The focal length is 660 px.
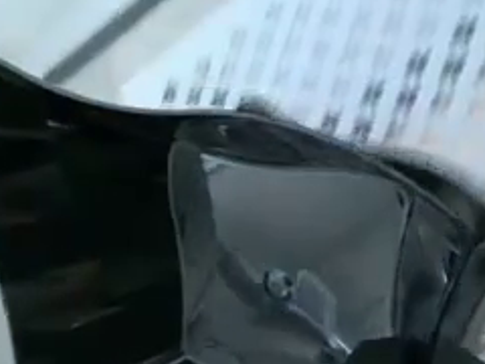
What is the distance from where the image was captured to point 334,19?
0.220m

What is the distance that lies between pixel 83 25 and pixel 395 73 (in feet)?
5.962

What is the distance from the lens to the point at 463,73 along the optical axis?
0.624 ft

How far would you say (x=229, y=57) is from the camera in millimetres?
240

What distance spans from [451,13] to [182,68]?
10.1 cm

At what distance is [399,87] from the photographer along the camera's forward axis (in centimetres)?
20.1

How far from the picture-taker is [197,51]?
24.9 cm

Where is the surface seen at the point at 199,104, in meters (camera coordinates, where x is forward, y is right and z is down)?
(0.241, -0.014, -0.027)

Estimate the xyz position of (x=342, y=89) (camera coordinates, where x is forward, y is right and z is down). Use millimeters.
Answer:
(212, 33, -29)

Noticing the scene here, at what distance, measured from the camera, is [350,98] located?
21.0 centimetres

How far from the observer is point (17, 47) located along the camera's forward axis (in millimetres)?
2048

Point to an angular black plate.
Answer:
(190,269)

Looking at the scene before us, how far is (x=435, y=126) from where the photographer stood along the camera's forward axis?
0.191m
